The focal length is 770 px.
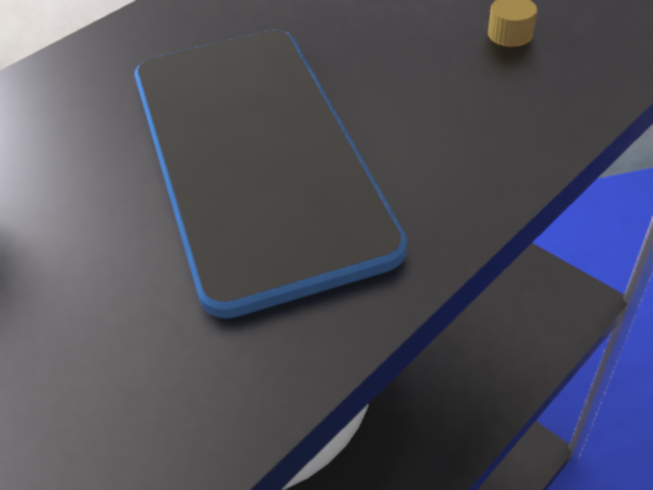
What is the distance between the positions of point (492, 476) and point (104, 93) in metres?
0.488

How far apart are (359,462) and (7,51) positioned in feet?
2.279

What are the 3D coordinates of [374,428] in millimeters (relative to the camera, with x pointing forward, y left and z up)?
(476, -30, -113)

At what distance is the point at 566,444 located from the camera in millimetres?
693

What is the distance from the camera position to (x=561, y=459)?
2.243 feet

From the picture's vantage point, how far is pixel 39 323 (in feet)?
0.890

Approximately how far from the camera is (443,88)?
349 mm

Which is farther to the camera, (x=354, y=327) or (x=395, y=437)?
(x=395, y=437)

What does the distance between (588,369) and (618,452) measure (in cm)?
9.1

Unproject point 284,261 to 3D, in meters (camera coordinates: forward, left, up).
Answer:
(0.273, 0.015, -0.006)

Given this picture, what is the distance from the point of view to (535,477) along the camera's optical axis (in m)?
0.674

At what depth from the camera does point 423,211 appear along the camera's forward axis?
0.297 m

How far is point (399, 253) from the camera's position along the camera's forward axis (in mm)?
274

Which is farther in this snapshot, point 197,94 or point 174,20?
point 174,20

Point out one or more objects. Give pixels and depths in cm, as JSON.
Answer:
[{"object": "cap", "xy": [512, 21], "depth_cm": 35.8}, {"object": "phone", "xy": [263, 175], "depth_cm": 30.4}]

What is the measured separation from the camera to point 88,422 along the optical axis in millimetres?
243

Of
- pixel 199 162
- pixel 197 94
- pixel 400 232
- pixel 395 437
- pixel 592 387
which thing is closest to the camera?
pixel 400 232

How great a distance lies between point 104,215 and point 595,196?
29.31 inches
